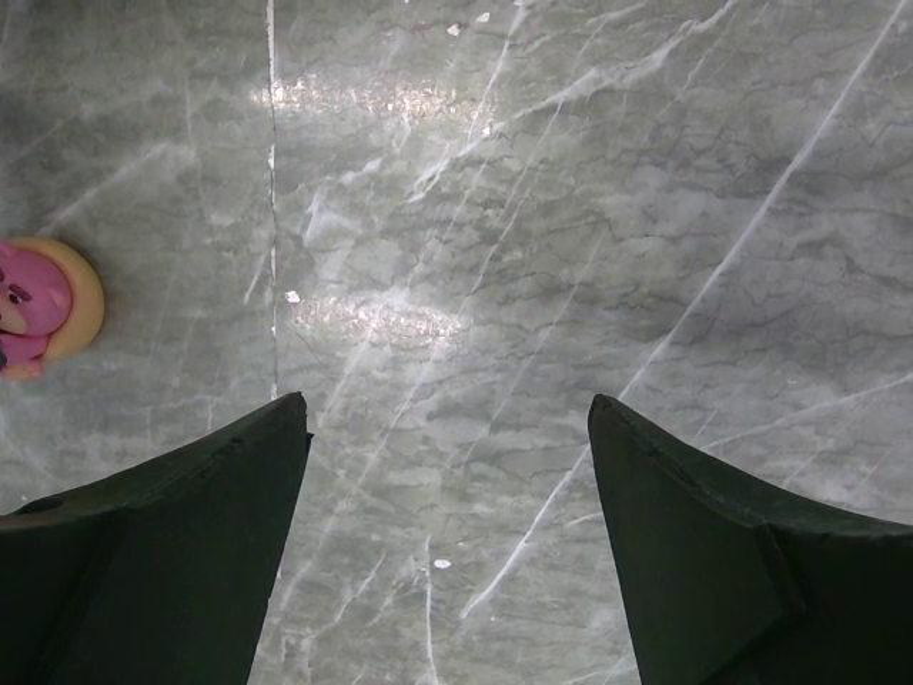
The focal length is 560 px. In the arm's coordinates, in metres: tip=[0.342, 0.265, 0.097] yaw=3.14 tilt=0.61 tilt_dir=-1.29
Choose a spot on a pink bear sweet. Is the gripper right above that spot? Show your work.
Pink bear sweet: at (36, 296)
Where the gripper would land: (496, 327)
Gap right in the picture ≈ -0.182 m
Gap up in the picture ≈ 0.014 m
Picture right, in the arm's axes = (cos(yaw), sin(yaw)) = (cos(3.14), sin(3.14)) = (-1.000, 0.002)
Picture up, in the arm's axes = (-sin(yaw), cos(yaw)) = (-0.002, -1.000)
Move = gap right * picture right + gap up * picture up = -0.182 * (-1.000, 0.002) + 0.014 * (-0.002, -1.000) = (0.182, -0.014) m
Goal = tip + move = (0.342, 0.265) + (0.182, -0.014) = (0.524, 0.251) m
Distance to move = sqrt(0.182^2 + (-0.014)^2) = 0.183 m
Lined up (within 0.02 m)? 0.183 >= 0.02, so no
